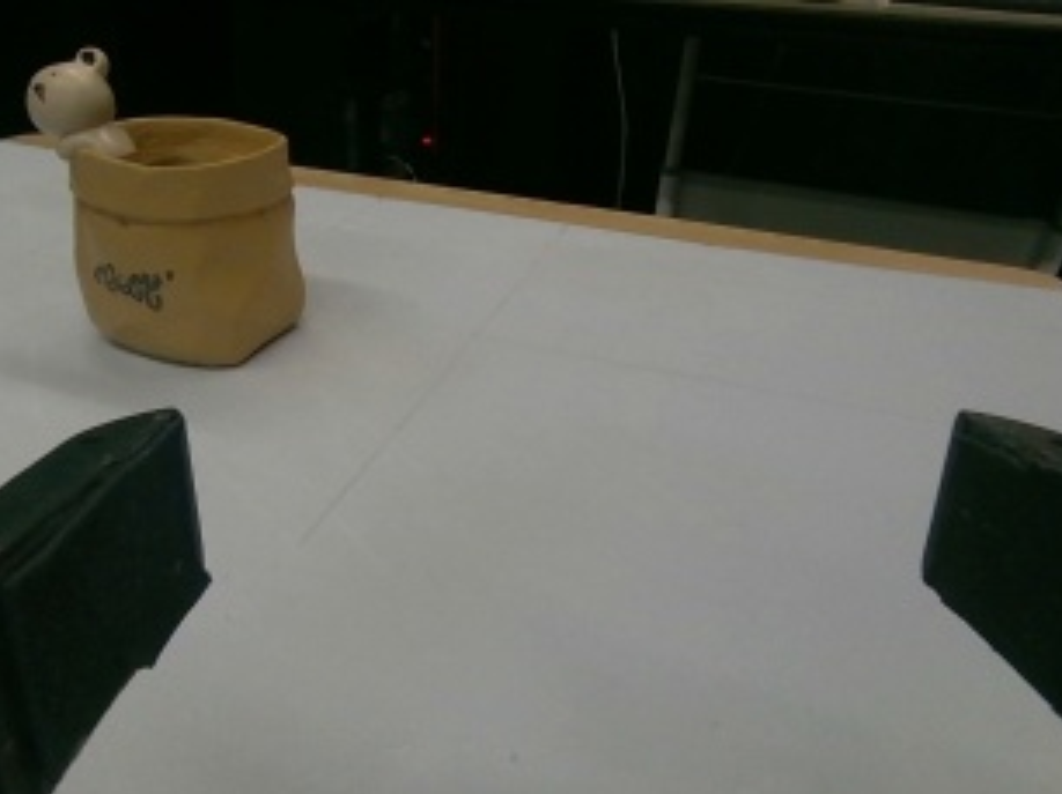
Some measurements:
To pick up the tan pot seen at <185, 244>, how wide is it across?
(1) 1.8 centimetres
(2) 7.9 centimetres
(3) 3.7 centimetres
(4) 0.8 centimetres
(2) 7.9 centimetres
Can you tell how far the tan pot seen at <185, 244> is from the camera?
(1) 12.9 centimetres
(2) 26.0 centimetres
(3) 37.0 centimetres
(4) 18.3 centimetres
(2) 26.0 centimetres
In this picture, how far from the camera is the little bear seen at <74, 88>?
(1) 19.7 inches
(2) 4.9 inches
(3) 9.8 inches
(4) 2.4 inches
(3) 9.8 inches
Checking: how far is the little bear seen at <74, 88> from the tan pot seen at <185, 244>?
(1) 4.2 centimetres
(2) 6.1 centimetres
(2) 6.1 centimetres
